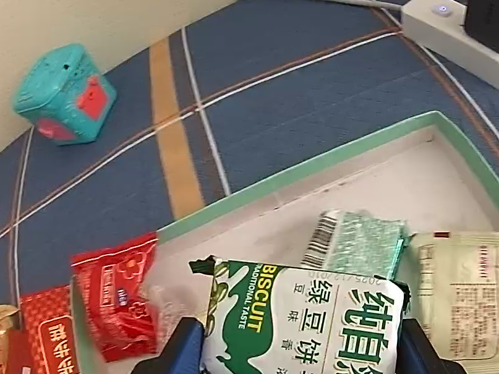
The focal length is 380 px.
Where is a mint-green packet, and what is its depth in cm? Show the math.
Position in the image: (359, 243)
Edge pixels: (312, 236), (402, 249)
Size in the image = sqrt((402 - 312)^2 + (249 - 236)^2) = 91 px
Actual size: about 5.3 cm
Depth = focal length * actual size / size in the image = 380 * 5.3 / 91 = 22.1 cm
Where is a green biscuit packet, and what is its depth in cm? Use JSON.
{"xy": [307, 333], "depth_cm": 10.4}
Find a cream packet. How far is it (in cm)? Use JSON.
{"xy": [464, 302], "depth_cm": 19.2}
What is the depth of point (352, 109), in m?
0.286
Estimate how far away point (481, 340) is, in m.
0.183
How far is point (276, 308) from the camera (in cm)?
11.0
